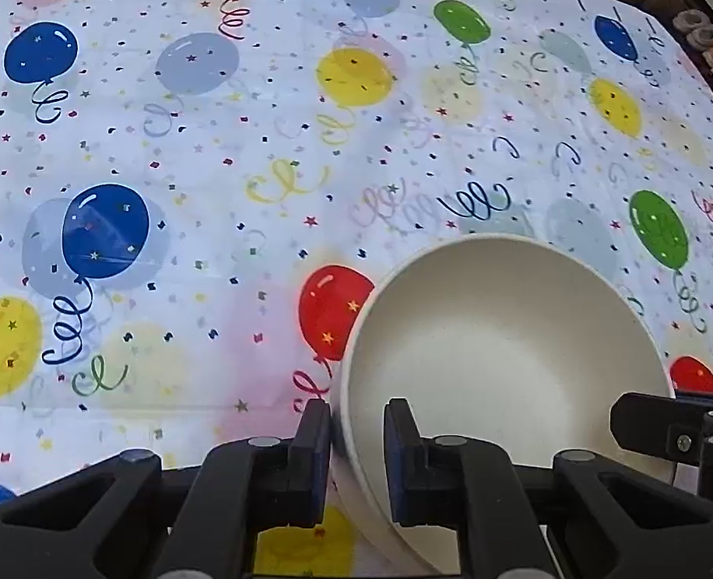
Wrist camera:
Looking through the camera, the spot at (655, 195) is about 32 cm away.
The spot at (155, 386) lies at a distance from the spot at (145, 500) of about 14 cm.
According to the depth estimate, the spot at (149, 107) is 27 cm from the camera.
